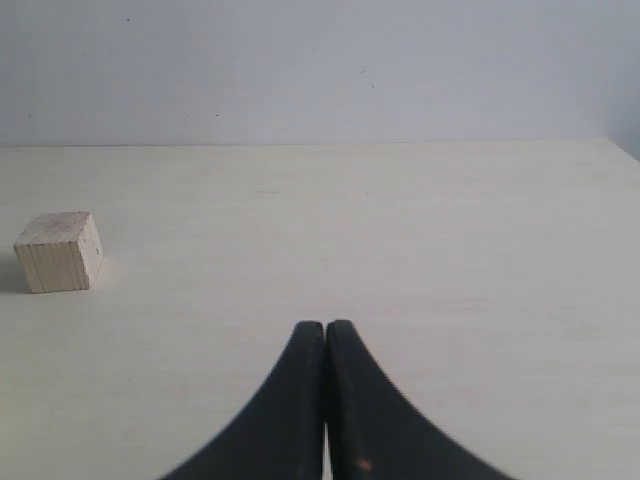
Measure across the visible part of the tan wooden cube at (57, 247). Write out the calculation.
Physical size ≈ 6.8 cm
Endpoints: (55, 213), (61, 291)
Size in the image = √((61 − 55)² + (291 − 213)²) = 78 px
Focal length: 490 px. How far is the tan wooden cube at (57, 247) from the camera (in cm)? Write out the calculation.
Distance from the camera = focal length × physical size / size in the image = 490 × 6.8 / 78 = 42.7 cm
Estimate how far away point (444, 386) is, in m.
0.335
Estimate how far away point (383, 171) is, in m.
0.614
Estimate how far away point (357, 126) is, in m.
0.677
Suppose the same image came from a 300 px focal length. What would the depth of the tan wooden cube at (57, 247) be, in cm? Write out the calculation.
Distance from the camera = focal length × physical size / size in the image = 300 × 6.8 / 78 = 26.2 cm
